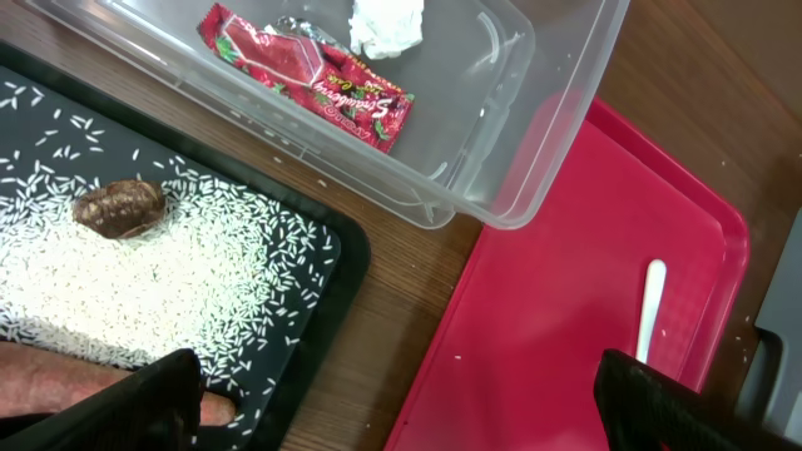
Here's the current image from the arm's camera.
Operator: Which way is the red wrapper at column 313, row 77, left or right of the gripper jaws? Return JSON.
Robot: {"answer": "left"}
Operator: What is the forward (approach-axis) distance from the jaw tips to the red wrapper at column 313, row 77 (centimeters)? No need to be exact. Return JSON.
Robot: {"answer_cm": 21}
